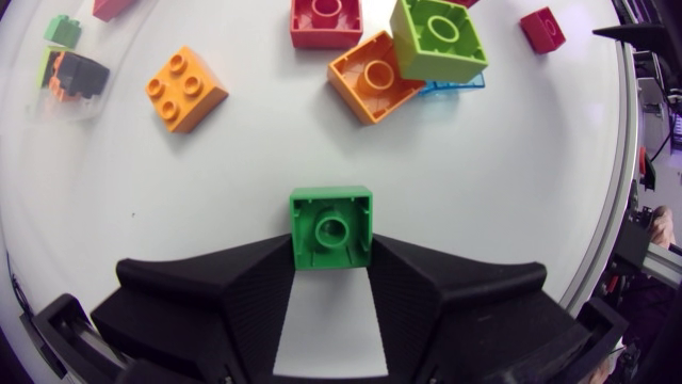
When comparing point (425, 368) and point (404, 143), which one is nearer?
point (425, 368)

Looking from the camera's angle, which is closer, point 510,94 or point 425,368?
point 425,368

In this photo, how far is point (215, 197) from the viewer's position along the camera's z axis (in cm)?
11.8

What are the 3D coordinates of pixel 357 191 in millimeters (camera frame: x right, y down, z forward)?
(10, 7, 94)

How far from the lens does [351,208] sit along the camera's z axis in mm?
102

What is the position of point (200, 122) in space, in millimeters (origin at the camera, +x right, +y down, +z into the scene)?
(-68, -27, 112)

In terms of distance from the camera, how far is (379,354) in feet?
0.46

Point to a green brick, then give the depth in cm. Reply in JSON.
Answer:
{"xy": [331, 226], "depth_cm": 10.2}

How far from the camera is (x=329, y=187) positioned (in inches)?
4.42

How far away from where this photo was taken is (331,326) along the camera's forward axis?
13.2 cm

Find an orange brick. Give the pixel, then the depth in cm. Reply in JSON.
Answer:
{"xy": [188, 88], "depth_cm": 9.1}

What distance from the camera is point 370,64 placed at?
94 millimetres

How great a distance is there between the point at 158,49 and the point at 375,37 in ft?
0.41

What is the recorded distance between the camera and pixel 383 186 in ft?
0.40

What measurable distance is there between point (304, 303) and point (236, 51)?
147 mm

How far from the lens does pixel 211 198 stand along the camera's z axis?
11.8 centimetres

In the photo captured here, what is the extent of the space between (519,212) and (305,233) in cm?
14.9

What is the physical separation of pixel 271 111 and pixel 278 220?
0.182ft
